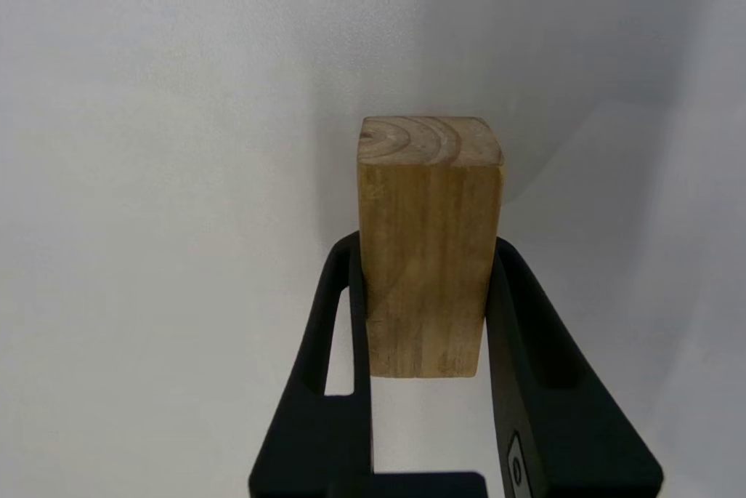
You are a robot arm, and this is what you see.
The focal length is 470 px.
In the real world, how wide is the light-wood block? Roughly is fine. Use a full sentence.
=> The width of the light-wood block is 1 inch.
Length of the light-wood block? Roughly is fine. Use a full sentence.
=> Along its longest axis, the light-wood block measures 3 inches.
